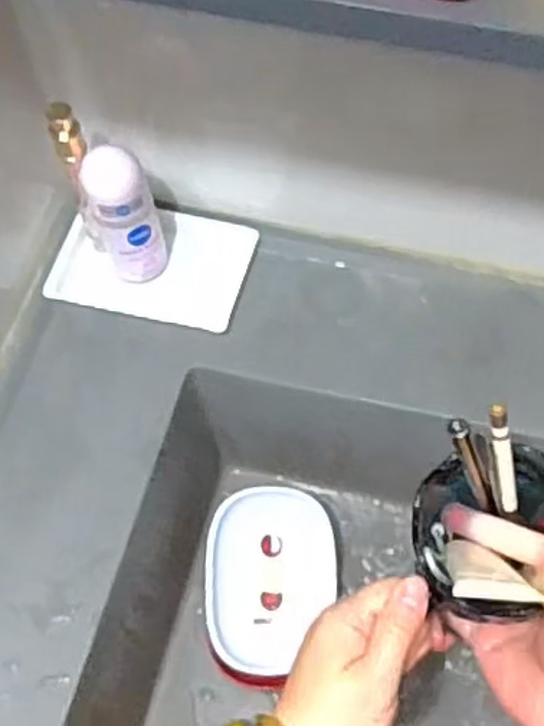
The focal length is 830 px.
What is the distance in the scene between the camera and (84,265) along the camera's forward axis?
1.949 ft

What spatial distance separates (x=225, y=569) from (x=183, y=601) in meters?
0.044

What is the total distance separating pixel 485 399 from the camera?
0.534 metres

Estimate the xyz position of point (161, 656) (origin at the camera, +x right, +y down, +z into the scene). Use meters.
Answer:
(-0.075, 0.202, 0.566)

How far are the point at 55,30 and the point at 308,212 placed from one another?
0.200 metres

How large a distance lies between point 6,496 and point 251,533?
0.167m

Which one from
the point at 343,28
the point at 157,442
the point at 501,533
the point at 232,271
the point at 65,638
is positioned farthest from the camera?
the point at 232,271

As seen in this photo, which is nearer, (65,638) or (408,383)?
(65,638)

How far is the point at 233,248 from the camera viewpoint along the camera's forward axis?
23.56 inches

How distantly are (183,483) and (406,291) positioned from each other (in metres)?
0.204

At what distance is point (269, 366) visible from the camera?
0.558 meters

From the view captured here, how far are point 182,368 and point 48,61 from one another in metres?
0.205

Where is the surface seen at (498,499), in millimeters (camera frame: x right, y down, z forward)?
(113, 68, 403)

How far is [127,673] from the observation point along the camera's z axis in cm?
52.3

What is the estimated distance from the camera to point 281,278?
589 millimetres

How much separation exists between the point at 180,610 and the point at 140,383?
165 millimetres

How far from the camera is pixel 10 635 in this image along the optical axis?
474 mm

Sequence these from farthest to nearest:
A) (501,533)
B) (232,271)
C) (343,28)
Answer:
(232,271) → (501,533) → (343,28)

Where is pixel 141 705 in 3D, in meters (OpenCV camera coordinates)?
(-0.086, 0.228, 0.544)

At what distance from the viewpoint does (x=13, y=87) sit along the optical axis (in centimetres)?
54.5

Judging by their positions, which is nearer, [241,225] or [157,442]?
[157,442]

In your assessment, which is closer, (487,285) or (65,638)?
(65,638)

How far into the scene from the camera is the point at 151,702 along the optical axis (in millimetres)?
554
